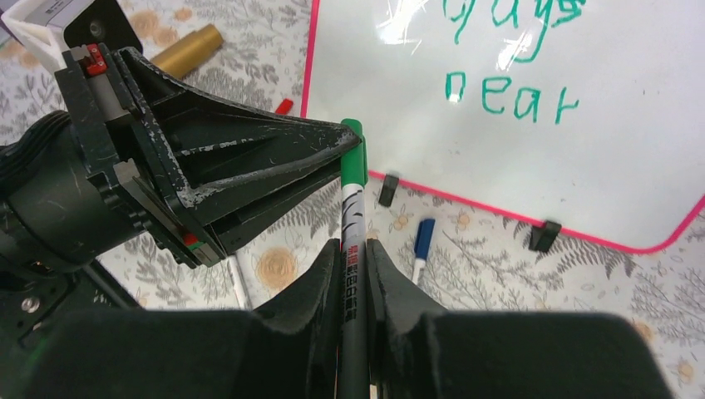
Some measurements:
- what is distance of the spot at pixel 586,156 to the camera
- 0.292 metres
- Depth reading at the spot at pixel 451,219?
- 0.361 metres
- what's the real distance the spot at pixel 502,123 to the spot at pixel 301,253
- 0.220 metres
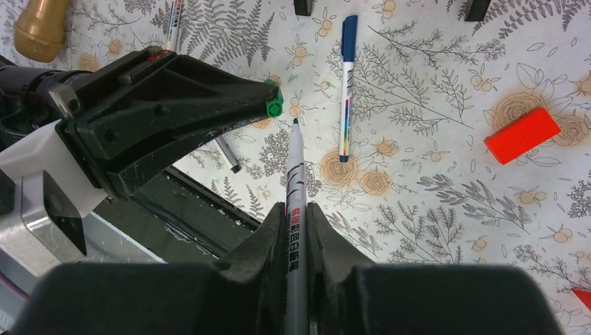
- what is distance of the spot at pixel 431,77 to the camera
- 0.282 metres
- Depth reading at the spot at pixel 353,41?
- 0.288 metres
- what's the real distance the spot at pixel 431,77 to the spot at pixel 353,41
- 0.081 metres
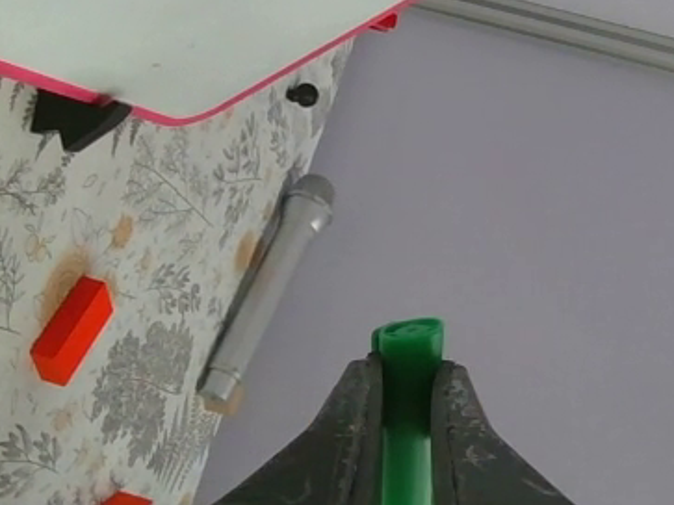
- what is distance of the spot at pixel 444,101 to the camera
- 0.865 metres
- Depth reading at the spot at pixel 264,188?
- 0.692 metres
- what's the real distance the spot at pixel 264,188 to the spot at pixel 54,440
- 0.308 metres
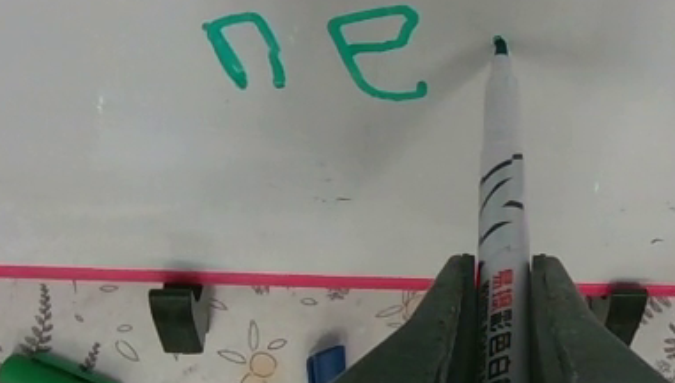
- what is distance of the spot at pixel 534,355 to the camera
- 0.110 metres
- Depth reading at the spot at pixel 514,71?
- 0.188 metres
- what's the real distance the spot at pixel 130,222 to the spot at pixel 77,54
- 0.067 metres
